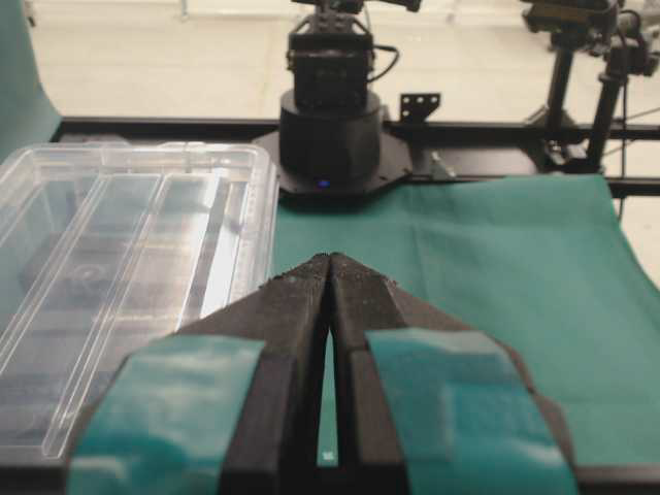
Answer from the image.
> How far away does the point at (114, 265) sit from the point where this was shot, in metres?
Close to 0.453 m.
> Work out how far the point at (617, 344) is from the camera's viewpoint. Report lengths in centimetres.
Looks like 37.6 cm.
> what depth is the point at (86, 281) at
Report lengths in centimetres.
Estimated at 43.8 cm.
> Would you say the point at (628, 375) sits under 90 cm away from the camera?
yes
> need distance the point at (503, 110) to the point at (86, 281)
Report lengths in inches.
About 74.7 in apart.
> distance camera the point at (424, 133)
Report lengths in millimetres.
Around 594 mm.
